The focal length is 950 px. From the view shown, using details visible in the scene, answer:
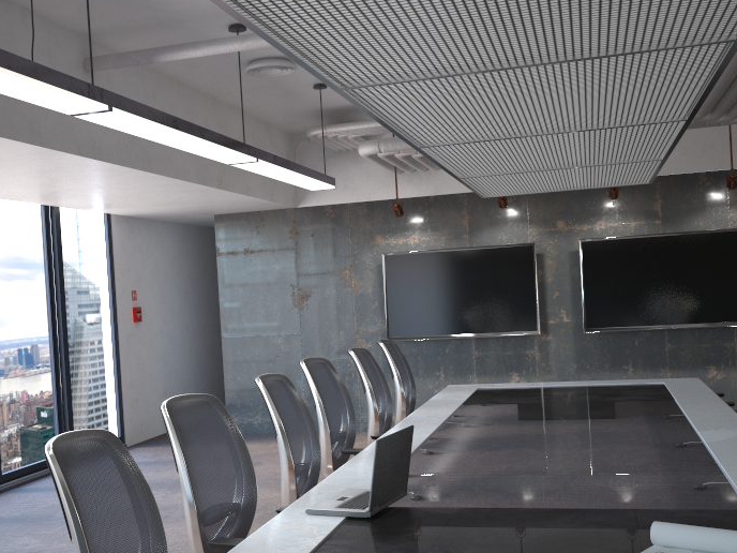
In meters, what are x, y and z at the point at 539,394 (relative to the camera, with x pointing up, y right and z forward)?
(-0.84, 1.21, 6.84)

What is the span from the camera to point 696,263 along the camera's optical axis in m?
9.62

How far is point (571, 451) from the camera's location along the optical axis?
178 inches

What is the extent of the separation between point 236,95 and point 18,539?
4.19 metres

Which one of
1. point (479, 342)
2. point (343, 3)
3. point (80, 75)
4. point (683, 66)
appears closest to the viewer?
point (343, 3)

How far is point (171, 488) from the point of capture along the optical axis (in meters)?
7.84

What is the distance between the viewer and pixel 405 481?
3660 millimetres

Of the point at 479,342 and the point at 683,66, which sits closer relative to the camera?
the point at 683,66

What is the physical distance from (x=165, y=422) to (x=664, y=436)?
2529 millimetres

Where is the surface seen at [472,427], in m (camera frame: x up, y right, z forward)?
(-0.86, 0.59, 5.45)

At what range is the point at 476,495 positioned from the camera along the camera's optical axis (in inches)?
144

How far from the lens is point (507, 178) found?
7.03 m

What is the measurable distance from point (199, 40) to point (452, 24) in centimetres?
410

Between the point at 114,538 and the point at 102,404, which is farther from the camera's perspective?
the point at 102,404

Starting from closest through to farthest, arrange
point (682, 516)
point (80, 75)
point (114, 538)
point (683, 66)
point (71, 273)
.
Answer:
point (114, 538) < point (682, 516) < point (683, 66) < point (80, 75) < point (71, 273)

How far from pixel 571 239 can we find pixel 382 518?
7.06m

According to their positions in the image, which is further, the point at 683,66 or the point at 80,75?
the point at 80,75

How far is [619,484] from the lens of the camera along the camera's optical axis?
375cm

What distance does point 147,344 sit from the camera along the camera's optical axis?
35.7 feet

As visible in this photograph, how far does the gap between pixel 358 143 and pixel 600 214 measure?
8.51 feet

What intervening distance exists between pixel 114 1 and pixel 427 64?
299 cm

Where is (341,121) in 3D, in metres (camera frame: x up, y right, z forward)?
(1.62, -0.29, 10.06)

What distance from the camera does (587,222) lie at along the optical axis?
9978mm
